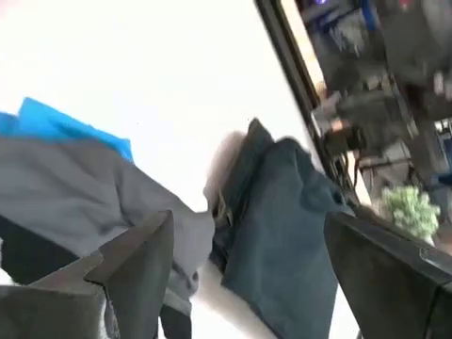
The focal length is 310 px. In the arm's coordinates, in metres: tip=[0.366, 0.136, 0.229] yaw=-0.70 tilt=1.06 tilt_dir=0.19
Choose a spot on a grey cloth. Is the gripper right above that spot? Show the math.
Grey cloth: at (64, 187)
Going straight down, the gripper lands at: (33, 266)
Gap right in the image ≈ 0.000 m
Gap up in the image ≈ 0.059 m
Image right, in the arm's axes = (cos(yaw), sin(yaw)) = (cos(-0.70), sin(-0.70)) = (0.765, -0.644)
Image up, in the arm's axes = (-sin(yaw), cos(yaw)) = (0.644, 0.765)
Move = gap right * image right + gap up * image up = 0.000 * (0.765, -0.644) + 0.059 * (0.644, 0.765) = (0.038, 0.045) m
Goal = tip + move = (0.366, 0.136) + (0.038, 0.045) = (0.404, 0.181) m
Length of the move = sqrt(0.038^2 + 0.045^2) = 0.059 m
Lined up (within 0.02 m)? 0.059 >= 0.02, so no
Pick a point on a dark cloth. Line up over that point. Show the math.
Dark cloth: at (269, 246)
Going straight down, the gripper lands at: (33, 266)
Gap right in the image ≈ 0.233 m
Gap up in the image ≈ 0.037 m
Image right, in the arm's axes = (cos(yaw), sin(yaw)) = (cos(-0.70), sin(-0.70)) = (0.765, -0.644)
Image up, in the arm's axes = (-sin(yaw), cos(yaw)) = (0.644, 0.765)
Move = gap right * image right + gap up * image up = 0.233 * (0.765, -0.644) + 0.037 * (0.644, 0.765) = (0.202, -0.122) m
Goal = tip + move = (0.366, 0.136) + (0.202, -0.122) = (0.568, 0.014) m
Length of the move = sqrt(0.202^2 + (-0.122)^2) = 0.236 m
Lined up to begin with (within 0.02 m)? 0.236 >= 0.02, so no
